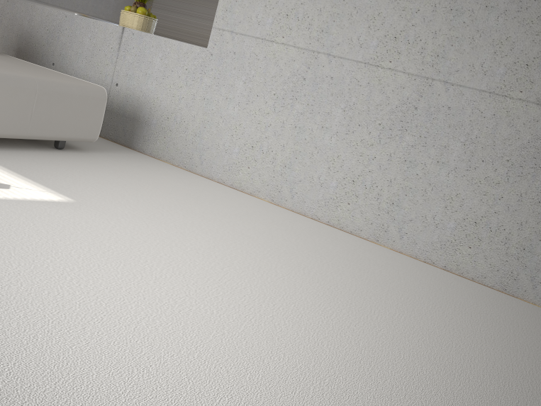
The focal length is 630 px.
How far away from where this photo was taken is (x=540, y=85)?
152 inches

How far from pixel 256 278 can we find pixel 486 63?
2155mm

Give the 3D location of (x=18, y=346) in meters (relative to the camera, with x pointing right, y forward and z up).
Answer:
(-0.74, 1.84, -0.42)

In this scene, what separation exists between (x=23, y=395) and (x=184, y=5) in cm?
932

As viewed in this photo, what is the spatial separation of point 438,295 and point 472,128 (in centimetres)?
118

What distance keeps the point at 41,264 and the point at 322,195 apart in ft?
8.26

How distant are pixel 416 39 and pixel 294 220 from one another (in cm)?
149

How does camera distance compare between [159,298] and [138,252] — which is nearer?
[159,298]

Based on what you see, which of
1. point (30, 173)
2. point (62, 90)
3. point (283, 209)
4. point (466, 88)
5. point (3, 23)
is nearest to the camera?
point (30, 173)

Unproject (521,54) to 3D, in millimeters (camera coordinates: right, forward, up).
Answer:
(1560, 3900, 927)

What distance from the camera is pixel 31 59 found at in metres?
6.06

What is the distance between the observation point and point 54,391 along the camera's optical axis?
5.51 ft

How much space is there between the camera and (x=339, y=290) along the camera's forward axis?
3.18 meters

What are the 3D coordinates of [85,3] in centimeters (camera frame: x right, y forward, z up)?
(-279, 924, 300)

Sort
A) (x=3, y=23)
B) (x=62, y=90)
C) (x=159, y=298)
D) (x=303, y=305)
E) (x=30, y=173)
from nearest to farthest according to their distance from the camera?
(x=159, y=298), (x=303, y=305), (x=30, y=173), (x=62, y=90), (x=3, y=23)

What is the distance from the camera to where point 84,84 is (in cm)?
460

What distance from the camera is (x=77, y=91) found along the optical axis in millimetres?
4496

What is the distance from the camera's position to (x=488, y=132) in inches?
158

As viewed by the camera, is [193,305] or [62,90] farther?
[62,90]

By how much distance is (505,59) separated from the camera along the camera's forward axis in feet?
12.9

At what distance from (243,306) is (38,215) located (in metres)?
1.17

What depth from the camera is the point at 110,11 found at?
9704 mm

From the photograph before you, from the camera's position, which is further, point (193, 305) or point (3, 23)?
point (3, 23)
